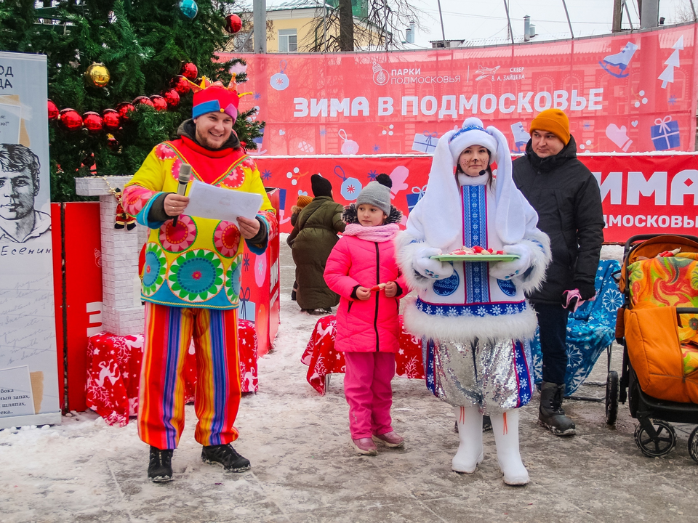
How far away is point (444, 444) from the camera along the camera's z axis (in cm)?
421

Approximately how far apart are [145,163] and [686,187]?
396 inches

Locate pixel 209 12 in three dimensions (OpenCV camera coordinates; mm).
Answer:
(-1072, -1908, 5262)

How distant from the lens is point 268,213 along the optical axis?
3.79 metres

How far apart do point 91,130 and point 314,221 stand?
3883 mm

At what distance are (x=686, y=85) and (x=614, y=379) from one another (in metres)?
8.44

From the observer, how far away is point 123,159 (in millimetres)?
5023

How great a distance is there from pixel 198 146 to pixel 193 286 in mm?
745

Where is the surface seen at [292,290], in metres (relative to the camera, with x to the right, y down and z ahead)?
(-0.75, 0.39, 9.20)

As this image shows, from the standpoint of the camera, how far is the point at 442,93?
12539 millimetres

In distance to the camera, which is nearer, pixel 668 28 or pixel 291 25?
pixel 668 28

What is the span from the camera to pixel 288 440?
13.9ft

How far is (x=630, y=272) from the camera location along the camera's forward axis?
433 centimetres

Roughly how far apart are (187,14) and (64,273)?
6.73 feet

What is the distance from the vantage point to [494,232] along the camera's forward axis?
12.0ft

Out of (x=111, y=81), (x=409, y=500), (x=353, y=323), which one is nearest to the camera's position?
(x=409, y=500)

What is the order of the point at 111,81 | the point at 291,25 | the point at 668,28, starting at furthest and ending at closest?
the point at 291,25 > the point at 668,28 > the point at 111,81

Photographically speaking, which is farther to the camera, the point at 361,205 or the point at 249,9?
the point at 249,9

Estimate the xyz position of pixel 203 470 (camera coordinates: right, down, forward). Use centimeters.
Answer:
(-79, 114, 374)

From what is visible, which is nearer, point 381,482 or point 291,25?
point 381,482

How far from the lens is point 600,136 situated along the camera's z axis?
1179 centimetres

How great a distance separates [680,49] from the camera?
1102cm

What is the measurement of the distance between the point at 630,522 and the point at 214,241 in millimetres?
2412
